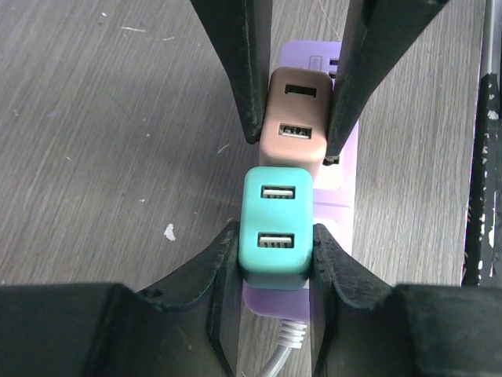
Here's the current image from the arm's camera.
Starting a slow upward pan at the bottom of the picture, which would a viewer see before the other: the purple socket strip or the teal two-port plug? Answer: the teal two-port plug
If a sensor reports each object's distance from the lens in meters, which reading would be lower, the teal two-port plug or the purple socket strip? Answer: the teal two-port plug
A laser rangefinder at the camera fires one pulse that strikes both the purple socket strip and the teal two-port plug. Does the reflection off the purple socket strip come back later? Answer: yes
